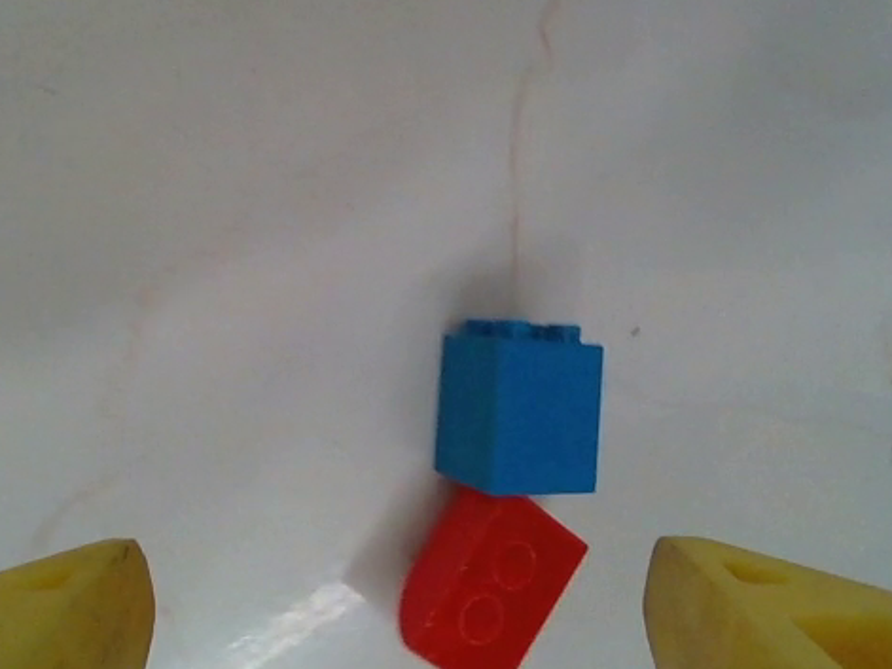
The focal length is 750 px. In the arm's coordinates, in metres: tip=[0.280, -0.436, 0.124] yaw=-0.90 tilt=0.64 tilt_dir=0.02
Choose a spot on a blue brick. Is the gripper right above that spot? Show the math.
Blue brick: pixel (521, 385)
Spot straight below the gripper: (230, 458)
Gap right in the picture ≈ 0.065 m
Gap up in the picture ≈ 0.017 m
Picture right, in the arm's axes = (cos(yaw), sin(yaw)) = (cos(-0.90), sin(-0.90)) = (0.622, -0.783)
Picture up, in the arm's axes = (-sin(yaw), cos(yaw)) = (0.783, 0.622)
Move = gap right × picture right + gap up × picture up = 0.065 × (0.622, -0.783) + 0.017 × (0.783, 0.622) = (0.054, -0.040) m
New position = tip + move = (0.280, -0.436) + (0.054, -0.040) = (0.334, -0.476) m
Distance to move = √(0.054² + (-0.040)²) = 0.067 m
Lined up (within 0.02 m)? 0.067 ≥ 0.02, so no
